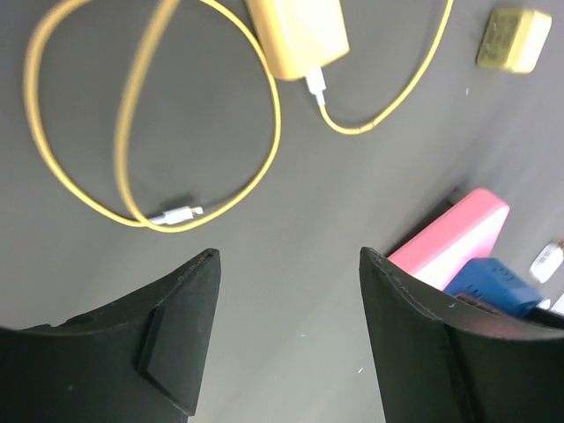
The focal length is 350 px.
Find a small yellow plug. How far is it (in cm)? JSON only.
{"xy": [514, 39], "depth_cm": 25.2}
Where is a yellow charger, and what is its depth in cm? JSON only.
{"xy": [298, 35], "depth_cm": 16.6}
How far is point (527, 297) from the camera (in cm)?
32.6
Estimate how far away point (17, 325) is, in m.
0.18
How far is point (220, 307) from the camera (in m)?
0.25
